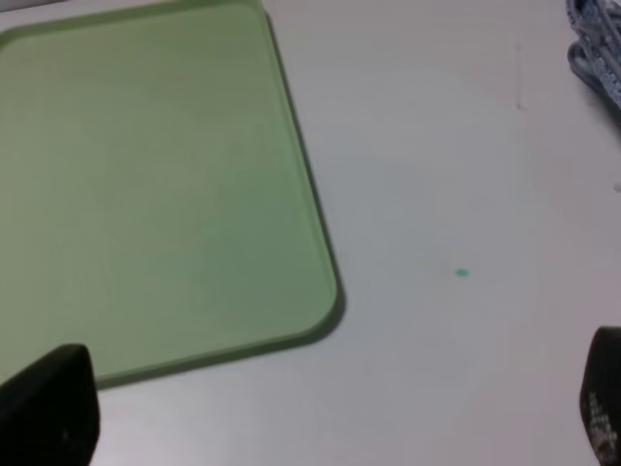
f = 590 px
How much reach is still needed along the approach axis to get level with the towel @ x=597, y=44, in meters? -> Approximately 0.350 m.
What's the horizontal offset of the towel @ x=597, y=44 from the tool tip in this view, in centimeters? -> 20.4 cm right, more or less.
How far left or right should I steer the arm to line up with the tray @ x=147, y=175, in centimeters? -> From here, 13.7 cm left.
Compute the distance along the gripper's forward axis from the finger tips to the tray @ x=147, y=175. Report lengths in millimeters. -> About 355 mm.
